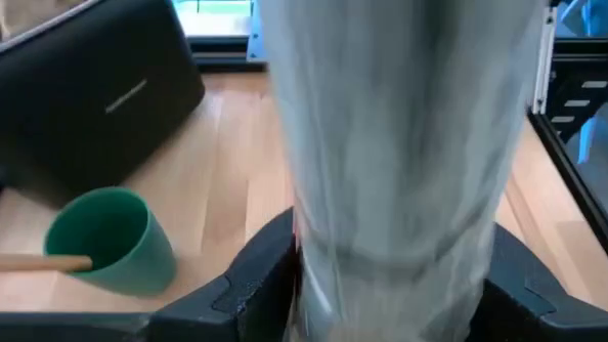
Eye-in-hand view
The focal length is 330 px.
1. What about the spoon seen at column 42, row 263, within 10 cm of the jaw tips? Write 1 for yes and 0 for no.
0
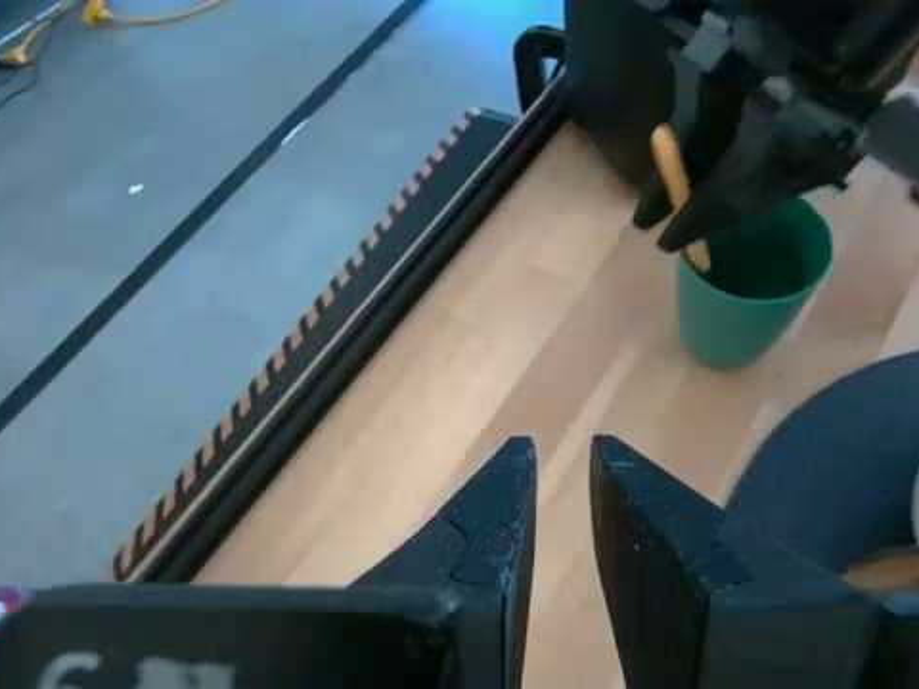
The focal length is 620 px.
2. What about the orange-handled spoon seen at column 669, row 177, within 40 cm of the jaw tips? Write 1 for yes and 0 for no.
1
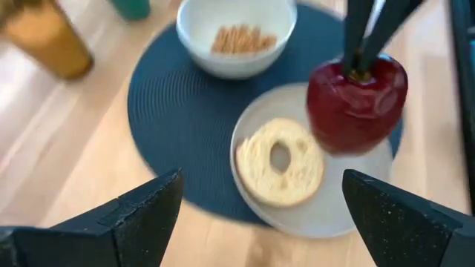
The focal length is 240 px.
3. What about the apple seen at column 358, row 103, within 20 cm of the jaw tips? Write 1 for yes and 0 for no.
1
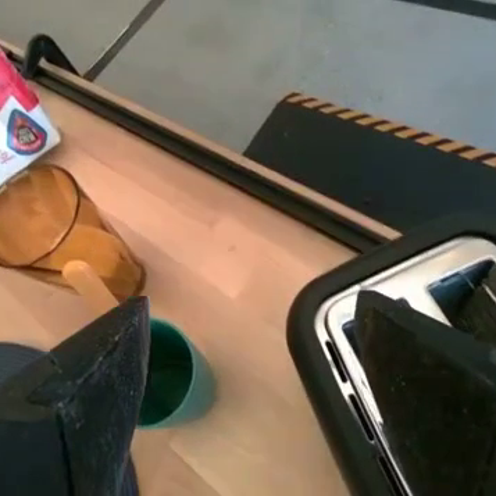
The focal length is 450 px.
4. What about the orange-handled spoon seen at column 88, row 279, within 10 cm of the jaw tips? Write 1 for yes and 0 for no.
0
